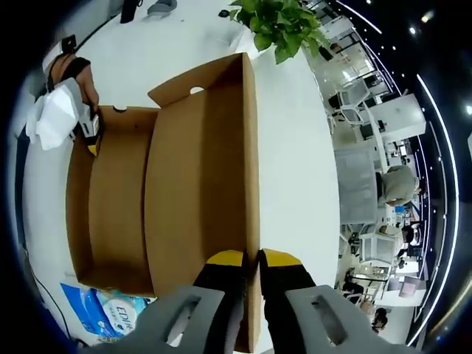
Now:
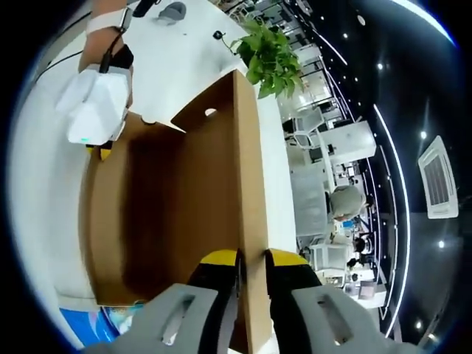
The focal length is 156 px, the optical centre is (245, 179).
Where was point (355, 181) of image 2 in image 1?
[407, 160]
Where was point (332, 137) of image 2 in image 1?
[381, 113]
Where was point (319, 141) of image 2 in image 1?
[369, 117]
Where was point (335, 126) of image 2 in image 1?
[383, 100]
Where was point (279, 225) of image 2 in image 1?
[318, 212]
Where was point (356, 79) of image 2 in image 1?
[394, 47]
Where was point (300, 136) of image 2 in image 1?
[347, 110]
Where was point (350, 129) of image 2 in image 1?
[398, 103]
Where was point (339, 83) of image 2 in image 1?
[379, 55]
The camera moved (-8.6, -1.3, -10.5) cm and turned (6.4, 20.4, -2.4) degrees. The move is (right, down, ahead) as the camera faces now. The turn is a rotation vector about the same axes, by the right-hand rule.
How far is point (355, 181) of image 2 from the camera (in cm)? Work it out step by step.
Same point in image 1: (407, 160)
Lens distortion: too large to triangulate
Depth ≈ 429.2 cm
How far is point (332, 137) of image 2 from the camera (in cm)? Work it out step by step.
Same point in image 1: (381, 113)
Lens distortion: too large to triangulate
Depth ≈ 422.5 cm
